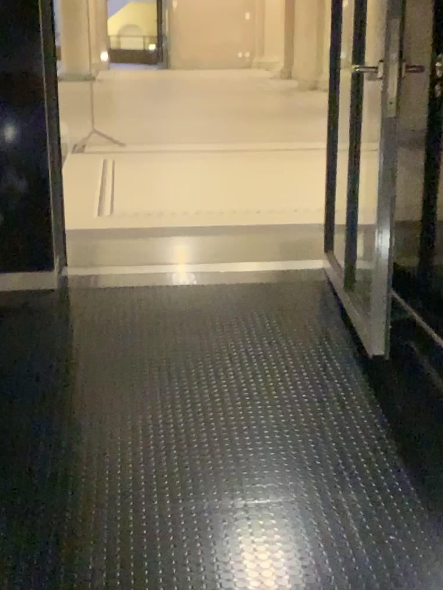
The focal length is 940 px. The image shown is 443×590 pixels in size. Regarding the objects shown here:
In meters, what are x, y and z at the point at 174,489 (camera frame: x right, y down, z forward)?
(-0.14, 0.57, 2.76)

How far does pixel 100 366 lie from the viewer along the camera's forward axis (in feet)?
11.7

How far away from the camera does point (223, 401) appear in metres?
3.29

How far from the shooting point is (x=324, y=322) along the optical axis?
396 cm

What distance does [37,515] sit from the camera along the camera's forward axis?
264 centimetres

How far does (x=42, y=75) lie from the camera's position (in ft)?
13.5

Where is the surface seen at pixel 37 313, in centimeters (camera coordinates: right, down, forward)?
(-79, 8, 409)

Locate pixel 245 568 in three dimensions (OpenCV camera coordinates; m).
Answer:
(0.06, 0.70, 2.42)

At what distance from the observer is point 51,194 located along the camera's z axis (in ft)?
14.0

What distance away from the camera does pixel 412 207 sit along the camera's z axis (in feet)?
12.9

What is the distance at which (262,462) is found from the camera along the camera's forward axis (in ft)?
9.56

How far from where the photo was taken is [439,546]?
250 centimetres
